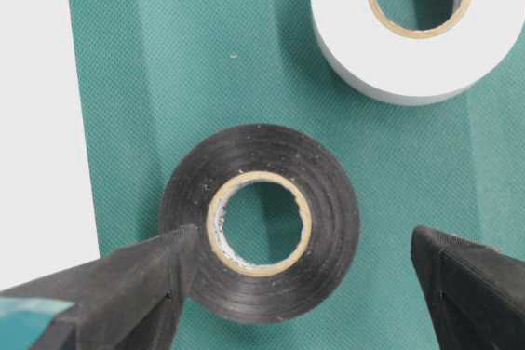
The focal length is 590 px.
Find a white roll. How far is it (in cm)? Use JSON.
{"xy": [394, 63], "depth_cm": 20.5}
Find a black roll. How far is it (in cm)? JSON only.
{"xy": [243, 291], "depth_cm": 20.6}
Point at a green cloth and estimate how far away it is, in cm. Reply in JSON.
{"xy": [491, 166], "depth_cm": 22.1}
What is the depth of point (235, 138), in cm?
20.6
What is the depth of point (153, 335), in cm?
13.8
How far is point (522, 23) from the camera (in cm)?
20.3
